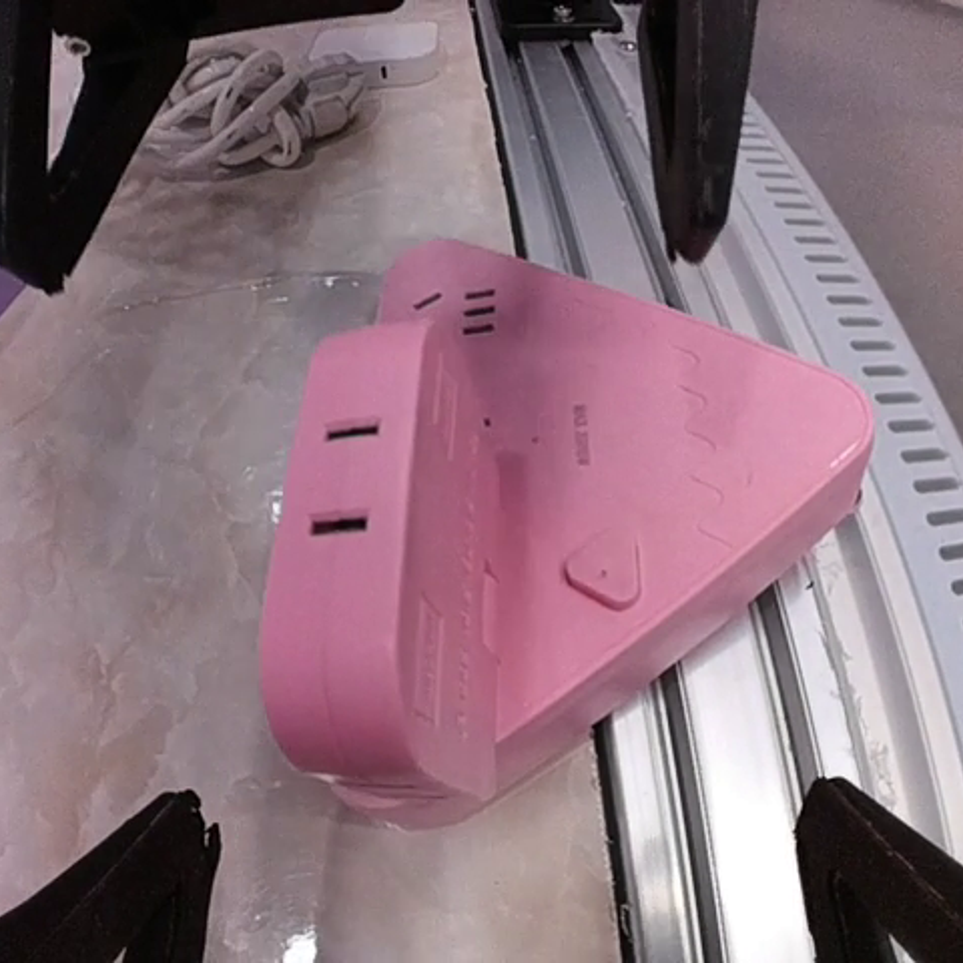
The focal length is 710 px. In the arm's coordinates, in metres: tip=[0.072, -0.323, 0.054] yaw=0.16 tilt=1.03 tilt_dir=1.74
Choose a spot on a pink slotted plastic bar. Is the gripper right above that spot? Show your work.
Pink slotted plastic bar: pixel (636, 462)
Spot straight below the gripper: (506, 852)
Offset right in the image ~ 0.029 m
Offset up in the image ~ 0.070 m
Image right, in the arm's axes = (cos(yaw), sin(yaw)) = (cos(0.16), sin(0.16)) = (0.987, 0.159)
Image up, in the arm's axes = (-sin(yaw), cos(yaw)) = (-0.159, 0.987)
Move = offset right * image right + offset up * image up = 0.029 * (0.987, 0.159) + 0.070 * (-0.159, 0.987) = (0.017, 0.074) m
Target = tip + move = (0.072, -0.323) + (0.017, 0.074) = (0.089, -0.249) m
Distance to move = sqrt(0.017**2 + 0.074**2) = 0.076 m
Lined up (within 0.02 m)? 0.076 >= 0.02, so no
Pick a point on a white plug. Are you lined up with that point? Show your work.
White plug: pixel (400, 55)
Spot straight below the gripper: (506, 852)
Offset right in the image ~ -0.044 m
Offset up in the image ~ 0.336 m
Image right, in the arm's axes = (cos(yaw), sin(yaw)) = (cos(0.16), sin(0.16)) = (0.987, 0.159)
Image up, in the arm's axes = (-sin(yaw), cos(yaw)) = (-0.159, 0.987)
Move = offset right * image right + offset up * image up = -0.044 * (0.987, 0.159) + 0.336 * (-0.159, 0.987) = (-0.097, 0.325) m
Target = tip + move = (0.072, -0.323) + (-0.097, 0.325) = (-0.025, 0.002) m
Distance to move = sqrt((-0.097)**2 + 0.325**2) = 0.339 m
Lined up (within 0.02 m)? 0.339 >= 0.02, so no
